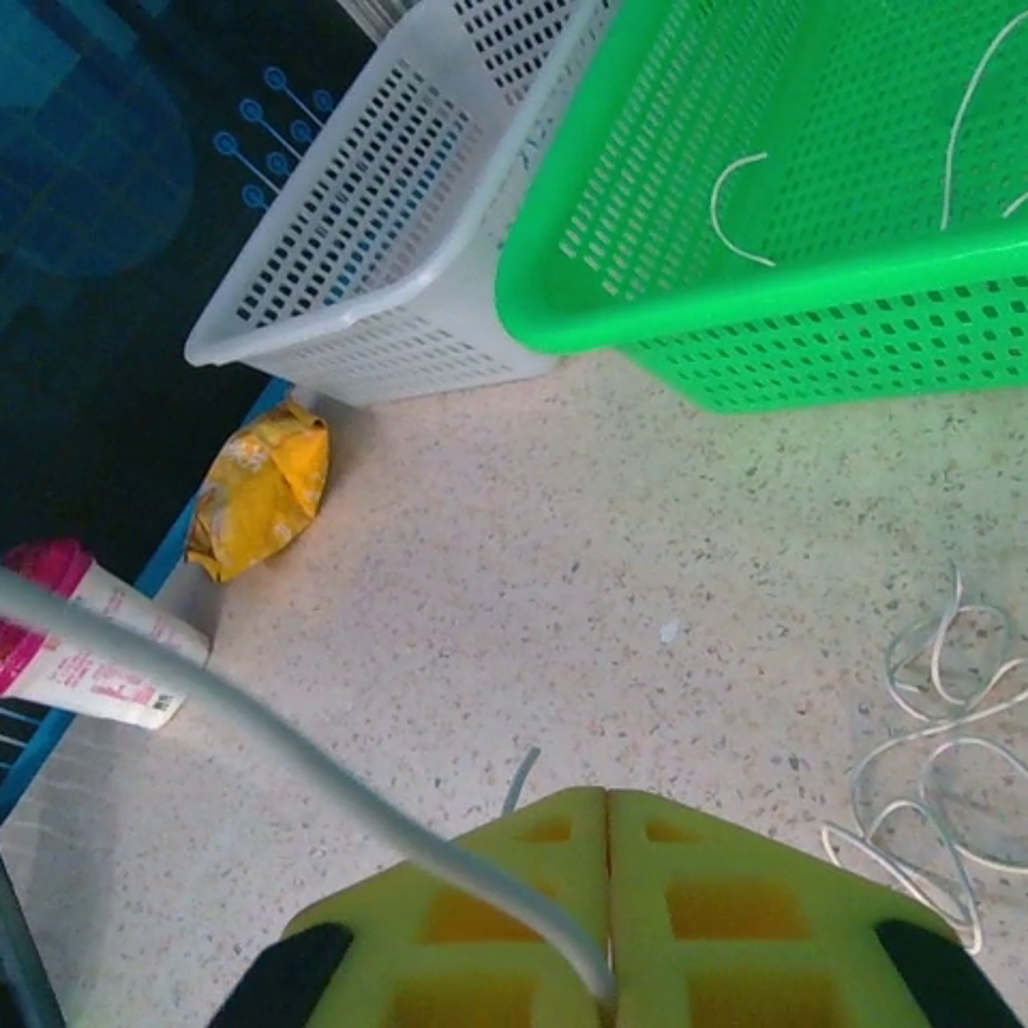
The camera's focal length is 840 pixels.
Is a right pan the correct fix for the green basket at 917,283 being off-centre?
yes
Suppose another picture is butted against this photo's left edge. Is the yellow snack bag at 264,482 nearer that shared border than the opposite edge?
yes
